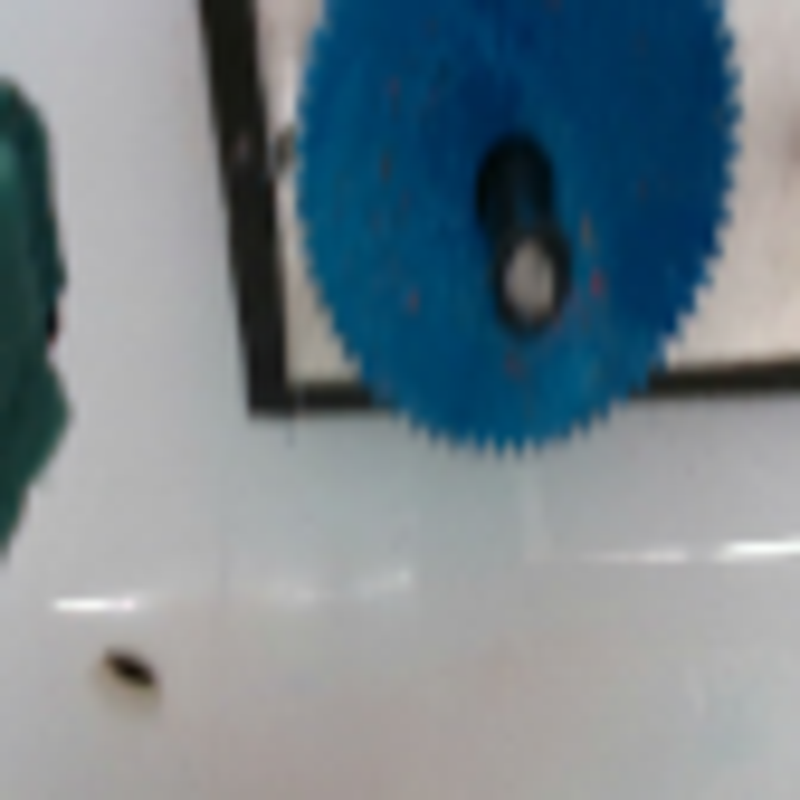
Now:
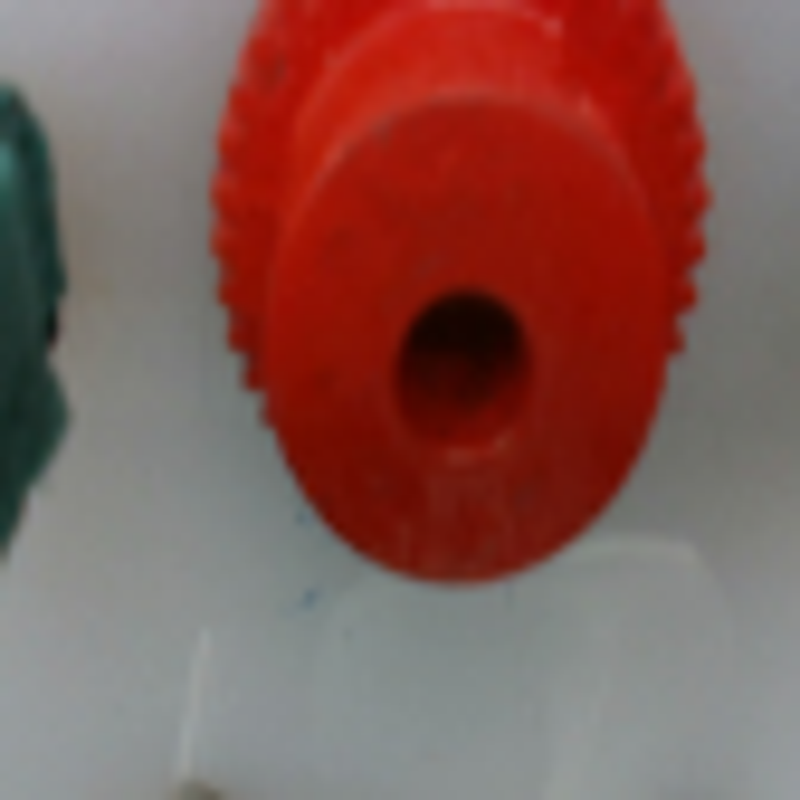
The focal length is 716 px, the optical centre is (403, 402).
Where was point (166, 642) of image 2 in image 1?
[367, 505]
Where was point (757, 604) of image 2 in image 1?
out of view
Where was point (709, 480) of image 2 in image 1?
out of view
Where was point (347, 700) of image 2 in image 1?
[535, 544]
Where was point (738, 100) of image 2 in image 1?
out of view
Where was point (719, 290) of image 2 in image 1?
out of view
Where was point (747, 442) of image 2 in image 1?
out of view
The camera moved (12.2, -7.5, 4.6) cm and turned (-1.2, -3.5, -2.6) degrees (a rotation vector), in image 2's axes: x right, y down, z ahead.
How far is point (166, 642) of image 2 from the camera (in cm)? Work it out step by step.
Same point in image 1: (367, 505)
Lens distortion: too large to triangulate
Estimated depth: about 33.9 cm
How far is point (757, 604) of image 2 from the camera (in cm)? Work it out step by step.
Same point in image 1: out of view, so can't triangulate
Estimated depth: about 31.6 cm
